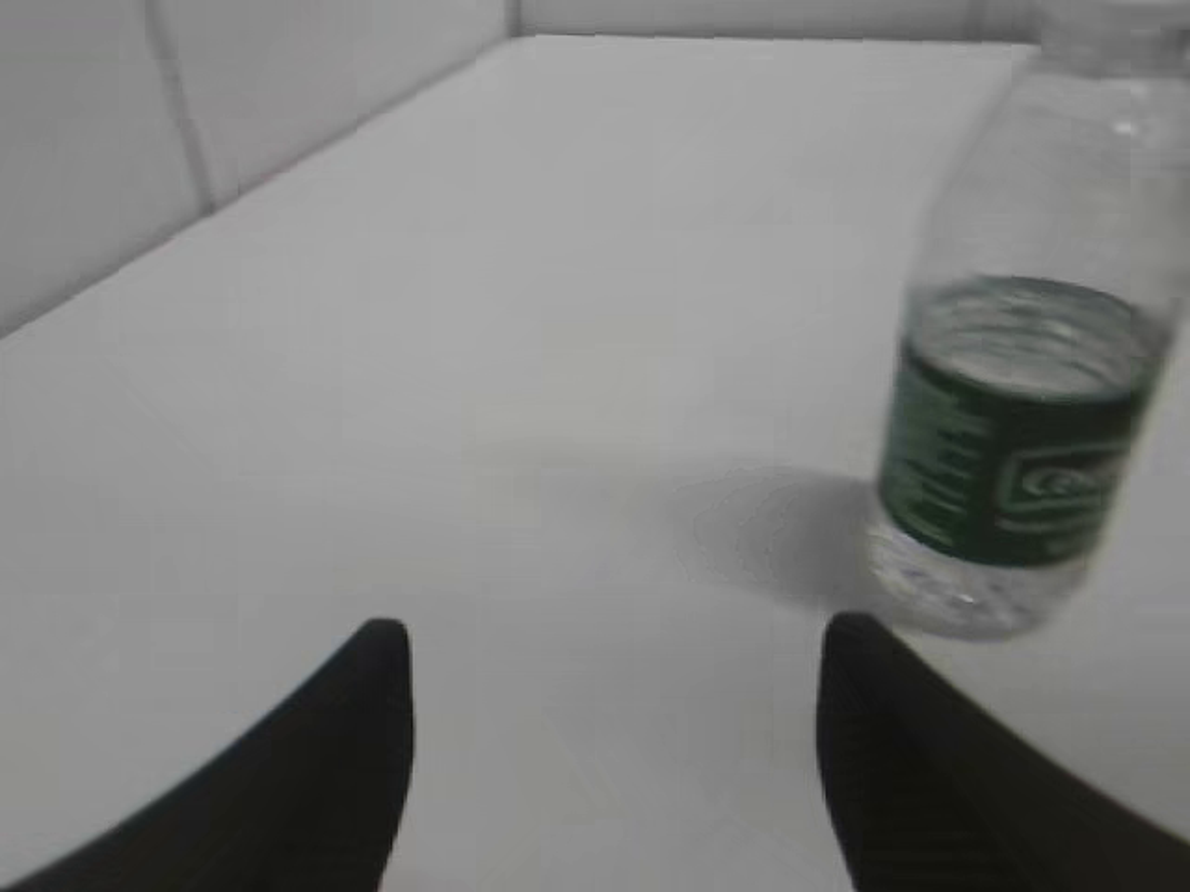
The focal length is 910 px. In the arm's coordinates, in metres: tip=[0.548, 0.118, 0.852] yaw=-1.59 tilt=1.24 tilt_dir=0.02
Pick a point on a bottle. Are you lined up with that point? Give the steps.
Bottle: at (1018, 398)
Going straight down, the gripper lands: below the image
Error right in the image ≈ 0.084 m
Error up in the image ≈ 0.086 m
Image right, in the arm's axes = (cos(yaw), sin(yaw)) = (cos(-1.59), sin(-1.59)) = (-0.019, -1.000)
Image up, in the arm's axes = (-sin(yaw), cos(yaw)) = (1.000, -0.019)
Move = error right * image right + error up * image up = 0.084 * (-0.019, -1.000) + 0.086 * (1.000, -0.019) = (0.084, -0.086) m
Target = tip + move = (0.548, 0.118) + (0.084, -0.086) = (0.632, 0.032) m
Distance to move = sqrt(0.084^2 + (-0.086)^2) = 0.120 m
Lined up (within 0.02 m)? 0.120 >= 0.02, so no
